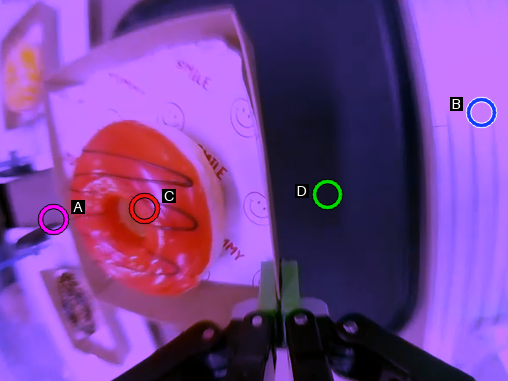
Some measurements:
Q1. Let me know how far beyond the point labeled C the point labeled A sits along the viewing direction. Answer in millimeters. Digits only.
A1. 247

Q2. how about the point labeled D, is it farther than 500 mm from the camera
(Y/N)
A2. N

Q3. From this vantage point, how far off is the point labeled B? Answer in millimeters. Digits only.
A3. 284

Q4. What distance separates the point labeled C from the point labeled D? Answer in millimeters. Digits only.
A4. 152

